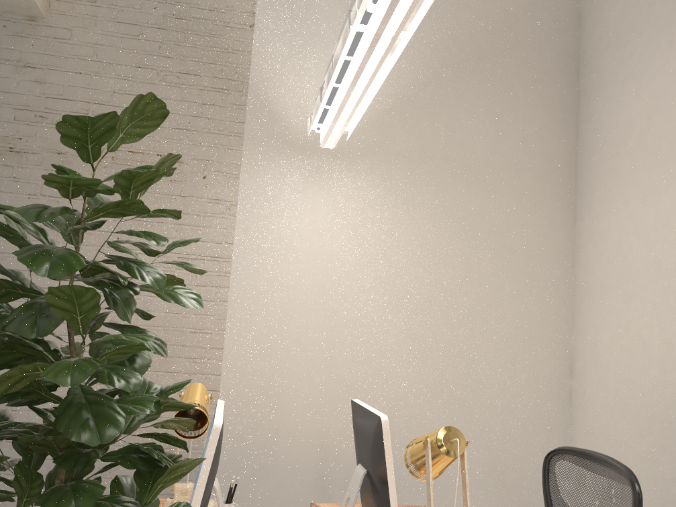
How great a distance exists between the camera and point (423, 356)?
327cm

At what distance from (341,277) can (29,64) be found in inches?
77.3

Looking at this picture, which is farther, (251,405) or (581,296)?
(581,296)

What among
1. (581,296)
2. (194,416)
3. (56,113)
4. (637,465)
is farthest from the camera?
(581,296)

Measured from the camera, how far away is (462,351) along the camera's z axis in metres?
3.32

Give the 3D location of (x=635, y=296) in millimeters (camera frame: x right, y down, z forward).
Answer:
(1472, 213, 2942)

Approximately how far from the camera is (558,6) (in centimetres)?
370

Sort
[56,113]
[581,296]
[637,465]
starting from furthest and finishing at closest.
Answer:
1. [581,296]
2. [56,113]
3. [637,465]

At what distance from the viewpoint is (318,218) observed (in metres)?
3.26

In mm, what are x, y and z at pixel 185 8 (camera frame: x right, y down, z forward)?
(-834, -1340, 3277)

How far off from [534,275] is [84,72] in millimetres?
2712

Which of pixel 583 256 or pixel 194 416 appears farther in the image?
pixel 583 256

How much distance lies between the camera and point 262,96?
130 inches

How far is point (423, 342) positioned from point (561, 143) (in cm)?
148

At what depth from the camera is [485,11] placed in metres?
3.60

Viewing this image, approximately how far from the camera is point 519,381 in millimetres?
3354

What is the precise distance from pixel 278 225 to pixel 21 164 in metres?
1.33

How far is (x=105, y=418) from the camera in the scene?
0.76 meters

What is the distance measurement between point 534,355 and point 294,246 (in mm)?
1500

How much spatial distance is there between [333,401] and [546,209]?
1672 millimetres

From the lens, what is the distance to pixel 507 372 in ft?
11.0

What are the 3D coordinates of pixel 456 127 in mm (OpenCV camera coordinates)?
(688, -730, 3475)
